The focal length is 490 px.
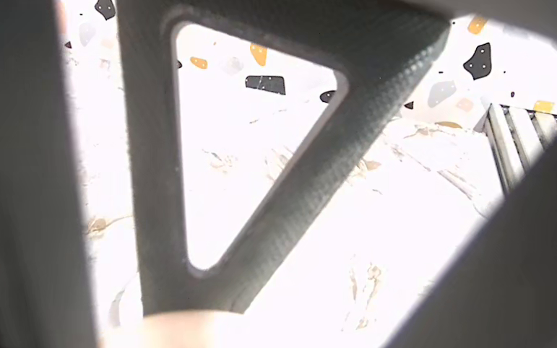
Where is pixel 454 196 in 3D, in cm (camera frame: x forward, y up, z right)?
(46.4, -1.9, 16.1)

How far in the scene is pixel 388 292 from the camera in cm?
36.4

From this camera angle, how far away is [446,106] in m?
0.64

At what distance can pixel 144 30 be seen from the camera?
9.1 cm

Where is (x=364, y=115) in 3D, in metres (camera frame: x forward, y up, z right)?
(0.096, 0.011, 0.016)

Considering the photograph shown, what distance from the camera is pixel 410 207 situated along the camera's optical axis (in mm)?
443

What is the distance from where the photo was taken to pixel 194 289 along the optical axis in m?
0.10

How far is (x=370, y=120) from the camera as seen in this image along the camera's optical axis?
0.10 metres

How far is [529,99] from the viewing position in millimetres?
619

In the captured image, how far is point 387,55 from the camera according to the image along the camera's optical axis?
9.5cm

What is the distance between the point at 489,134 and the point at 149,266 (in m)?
0.58

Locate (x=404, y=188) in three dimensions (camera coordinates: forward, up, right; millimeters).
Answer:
(465, -12, 115)

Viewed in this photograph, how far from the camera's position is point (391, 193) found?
45.8 centimetres
